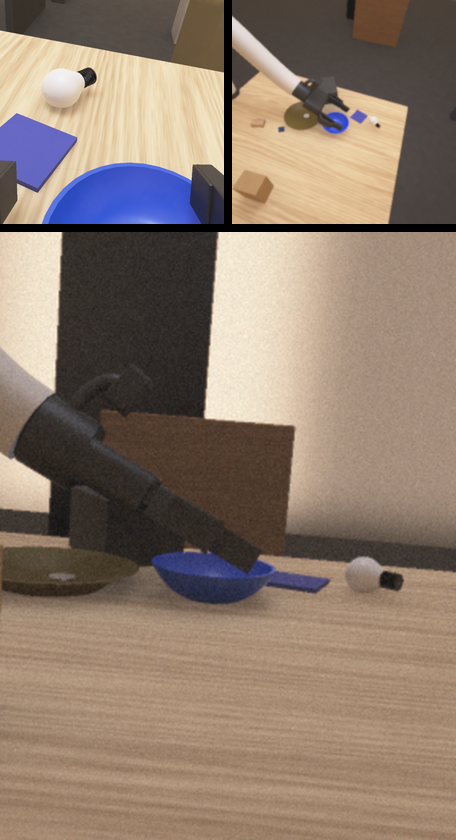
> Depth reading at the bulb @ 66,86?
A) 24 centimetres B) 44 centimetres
A
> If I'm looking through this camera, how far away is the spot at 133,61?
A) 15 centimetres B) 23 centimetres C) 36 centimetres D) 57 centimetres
C
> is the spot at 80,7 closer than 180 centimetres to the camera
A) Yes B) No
B
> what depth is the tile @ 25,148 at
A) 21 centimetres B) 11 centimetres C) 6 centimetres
A
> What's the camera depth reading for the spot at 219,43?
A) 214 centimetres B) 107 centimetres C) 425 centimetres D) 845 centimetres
B
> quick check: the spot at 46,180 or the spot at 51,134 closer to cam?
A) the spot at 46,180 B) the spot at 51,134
A
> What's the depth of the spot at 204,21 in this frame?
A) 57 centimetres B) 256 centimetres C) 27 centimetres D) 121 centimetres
D
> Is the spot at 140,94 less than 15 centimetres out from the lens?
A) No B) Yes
A
